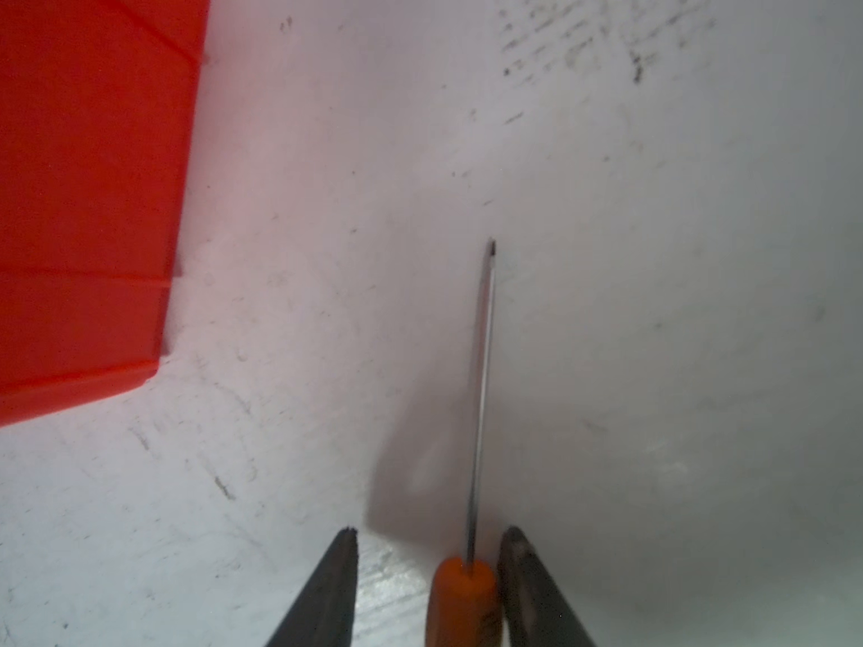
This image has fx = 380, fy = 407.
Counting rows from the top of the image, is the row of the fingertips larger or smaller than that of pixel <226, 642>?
smaller
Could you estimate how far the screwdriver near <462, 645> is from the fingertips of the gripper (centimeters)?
1.9
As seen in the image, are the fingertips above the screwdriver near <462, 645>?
yes
